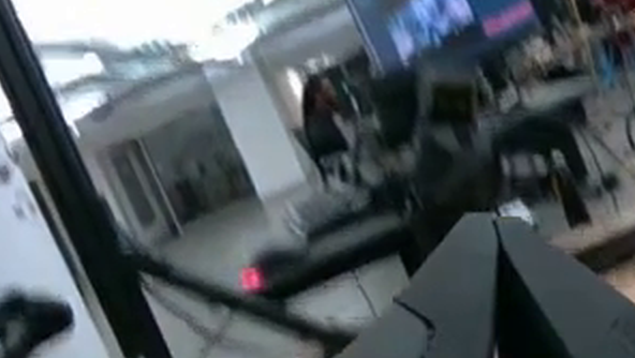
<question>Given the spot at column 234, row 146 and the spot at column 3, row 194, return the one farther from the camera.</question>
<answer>the spot at column 234, row 146</answer>
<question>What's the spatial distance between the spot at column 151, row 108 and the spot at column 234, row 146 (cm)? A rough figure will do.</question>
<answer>about 69 centimetres</answer>
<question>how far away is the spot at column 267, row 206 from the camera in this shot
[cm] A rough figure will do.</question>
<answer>about 566 centimetres</answer>
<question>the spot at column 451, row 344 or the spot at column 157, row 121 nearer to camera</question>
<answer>the spot at column 451, row 344</answer>
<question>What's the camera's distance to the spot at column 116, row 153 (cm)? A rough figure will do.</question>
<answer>about 565 centimetres</answer>
